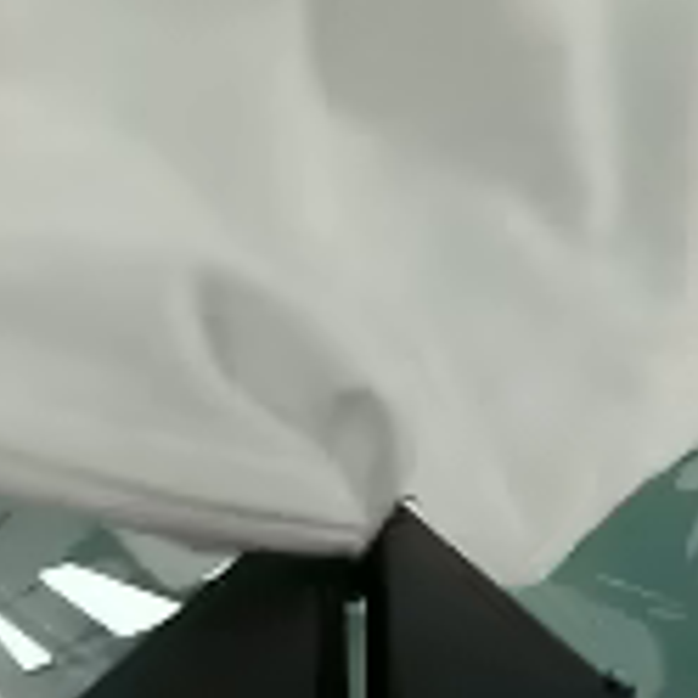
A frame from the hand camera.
**Question:** how far behind the spot at (126,599), depth-wise, is the spot at (605,593)? (Unit: mm) Roughly is fine. Tell me briefly.
**Answer:** Roughly 135 mm farther from the camera.

**Question:** Which is nearer to us in this shot, the spot at (661,599) or the spot at (53,526)? Answer in a sentence.
**Answer:** That's the spot at (53,526).

**Question:** distance from camera to the spot at (14,695)? (Unit: mm) Roughly is fine. Answer in a sentence.
**Answer:** I'd say 223 mm.

**Question:** Could you tell me how far apart the spot at (92,565) and the spot at (126,599) really are? (Unit: mm) Roughly is fine. Tell me briefly.
**Answer:** ~12 mm

